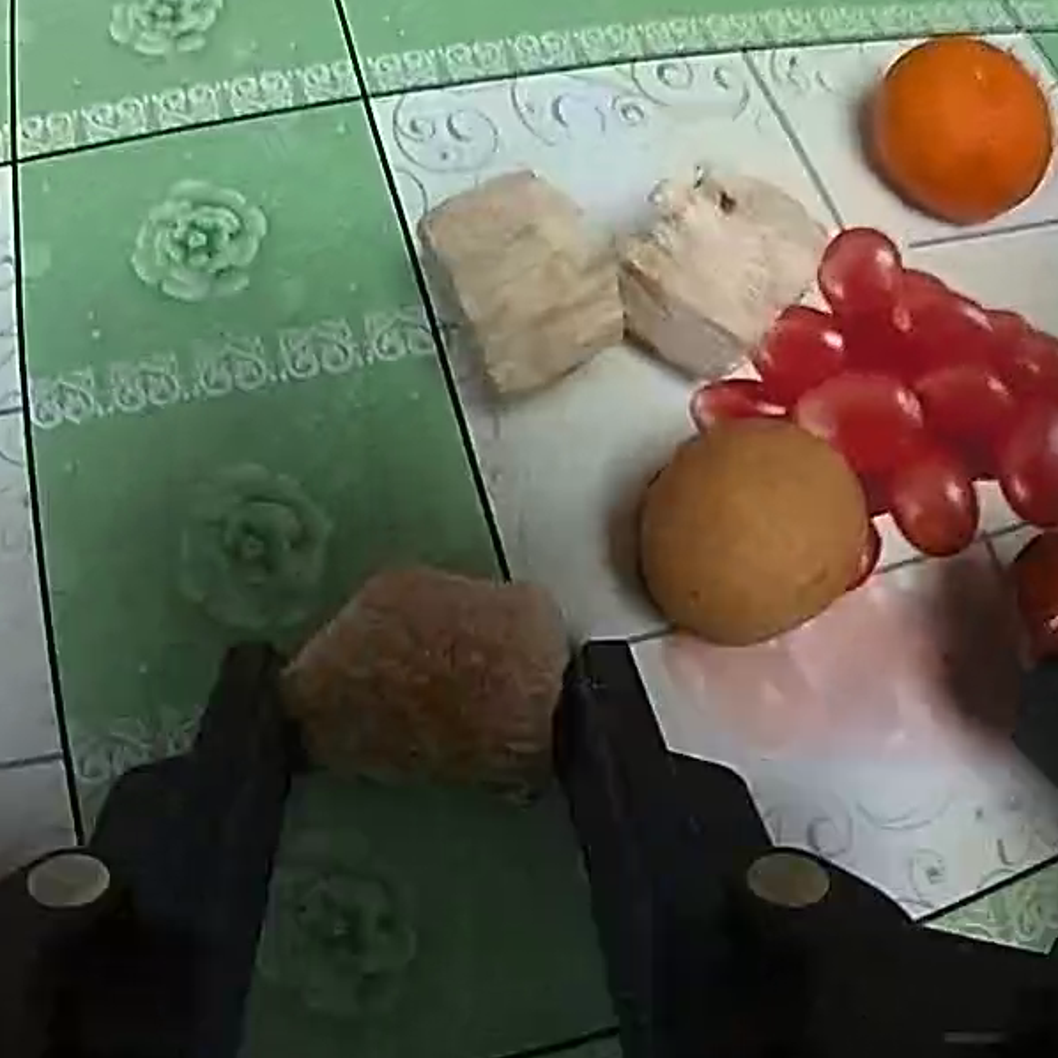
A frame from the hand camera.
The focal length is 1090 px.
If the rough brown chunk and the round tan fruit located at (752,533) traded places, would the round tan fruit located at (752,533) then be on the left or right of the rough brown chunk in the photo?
Left

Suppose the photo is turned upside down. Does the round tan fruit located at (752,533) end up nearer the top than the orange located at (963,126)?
Yes

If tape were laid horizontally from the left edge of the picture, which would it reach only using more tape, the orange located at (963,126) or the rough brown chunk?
The orange

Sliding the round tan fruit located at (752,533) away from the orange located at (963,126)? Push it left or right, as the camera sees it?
Left

